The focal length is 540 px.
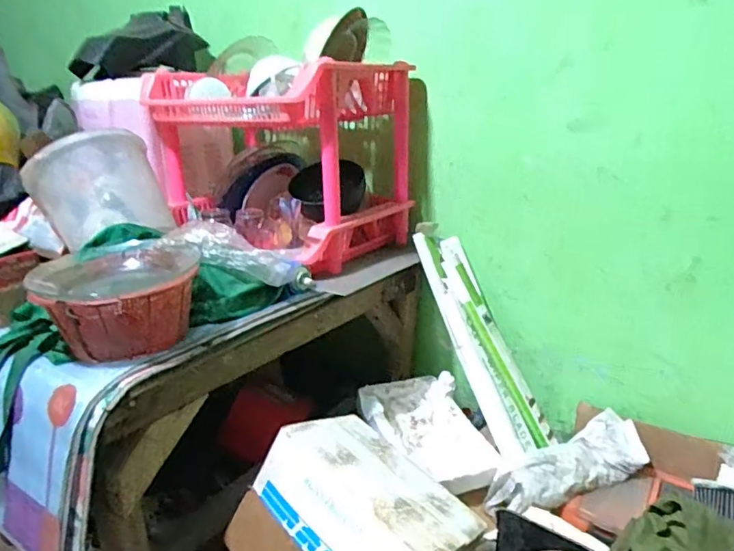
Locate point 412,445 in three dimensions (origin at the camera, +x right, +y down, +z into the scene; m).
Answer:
(0.082, 0.307, 0.983)

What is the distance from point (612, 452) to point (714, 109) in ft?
1.900

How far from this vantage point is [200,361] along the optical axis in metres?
0.708

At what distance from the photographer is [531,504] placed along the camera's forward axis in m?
0.875

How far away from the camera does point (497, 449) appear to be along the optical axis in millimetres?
1032

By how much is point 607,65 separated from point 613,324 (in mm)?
441

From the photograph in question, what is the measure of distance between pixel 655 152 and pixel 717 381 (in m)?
0.391

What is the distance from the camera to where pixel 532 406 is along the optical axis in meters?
1.018

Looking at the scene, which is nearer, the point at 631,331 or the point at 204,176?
the point at 631,331

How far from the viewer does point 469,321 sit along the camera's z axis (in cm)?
101.0

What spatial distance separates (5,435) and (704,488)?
0.908m

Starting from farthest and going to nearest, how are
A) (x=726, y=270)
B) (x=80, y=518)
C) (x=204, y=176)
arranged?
(x=204, y=176) → (x=726, y=270) → (x=80, y=518)

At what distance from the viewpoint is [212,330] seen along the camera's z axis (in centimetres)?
75.0

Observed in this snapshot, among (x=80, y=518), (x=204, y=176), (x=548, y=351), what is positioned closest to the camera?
(x=80, y=518)

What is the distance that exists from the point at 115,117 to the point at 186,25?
0.988ft

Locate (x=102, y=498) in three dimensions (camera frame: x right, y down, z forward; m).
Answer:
(-0.322, 0.272, 0.662)

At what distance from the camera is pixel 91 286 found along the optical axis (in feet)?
2.285

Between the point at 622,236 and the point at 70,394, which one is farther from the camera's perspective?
the point at 622,236

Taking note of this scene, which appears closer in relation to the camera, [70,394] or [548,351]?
[70,394]

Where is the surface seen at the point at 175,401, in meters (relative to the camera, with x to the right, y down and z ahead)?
(-0.243, 0.160, 0.690)

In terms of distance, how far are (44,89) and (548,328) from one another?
1591 millimetres

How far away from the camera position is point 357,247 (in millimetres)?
1057

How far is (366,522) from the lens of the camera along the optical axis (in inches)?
25.93
